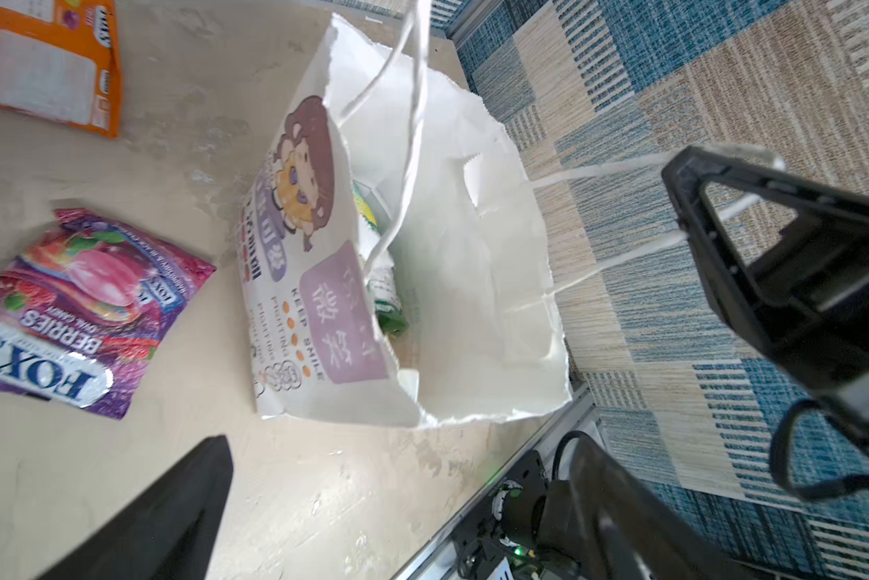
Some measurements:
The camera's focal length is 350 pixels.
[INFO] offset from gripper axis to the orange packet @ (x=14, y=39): 321 mm to the left; 108 mm up
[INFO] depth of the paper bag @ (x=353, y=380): 201 mm
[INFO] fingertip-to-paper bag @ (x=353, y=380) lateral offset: 24 mm to the left
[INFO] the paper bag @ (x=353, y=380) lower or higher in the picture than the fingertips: higher
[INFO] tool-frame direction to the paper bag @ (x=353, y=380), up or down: down
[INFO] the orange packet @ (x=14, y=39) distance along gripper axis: 285 mm
